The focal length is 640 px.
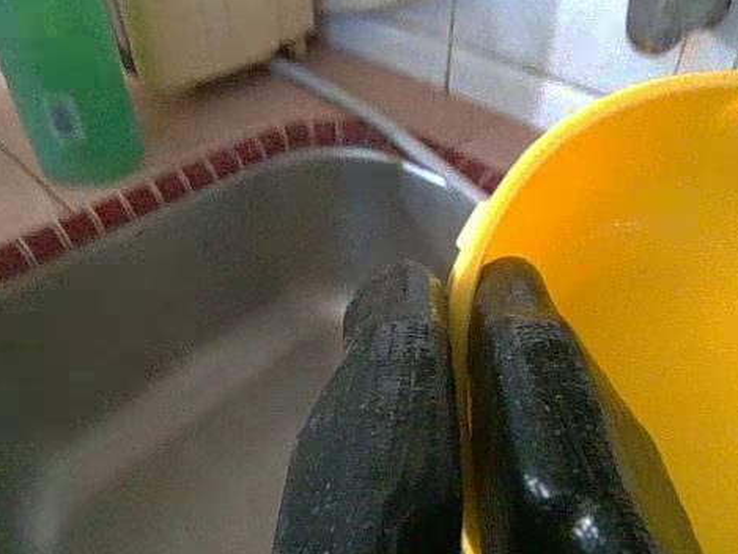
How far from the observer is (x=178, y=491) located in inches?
15.98

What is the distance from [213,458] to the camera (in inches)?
16.83

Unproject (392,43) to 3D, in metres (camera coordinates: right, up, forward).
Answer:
(0.018, 0.180, 0.487)

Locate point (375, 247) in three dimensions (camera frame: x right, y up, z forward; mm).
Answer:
(4, 21, 457)

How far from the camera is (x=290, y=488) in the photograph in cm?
6.2

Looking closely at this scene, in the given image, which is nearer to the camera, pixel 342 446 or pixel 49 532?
pixel 342 446

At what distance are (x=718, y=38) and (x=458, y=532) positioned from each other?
34.7 centimetres

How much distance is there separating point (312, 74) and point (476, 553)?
43.7 cm

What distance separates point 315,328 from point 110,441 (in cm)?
15.8

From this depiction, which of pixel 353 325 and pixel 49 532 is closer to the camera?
pixel 353 325

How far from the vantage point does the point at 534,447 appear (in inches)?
2.39

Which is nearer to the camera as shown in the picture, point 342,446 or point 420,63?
point 342,446

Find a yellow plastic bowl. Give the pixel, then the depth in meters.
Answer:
(712,282), 0.142 meters

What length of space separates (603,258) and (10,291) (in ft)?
1.01

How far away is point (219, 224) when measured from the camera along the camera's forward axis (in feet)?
1.36

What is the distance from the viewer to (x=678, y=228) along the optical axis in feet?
0.45

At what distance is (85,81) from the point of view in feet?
1.14

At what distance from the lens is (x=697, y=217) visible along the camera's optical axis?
0.14 meters
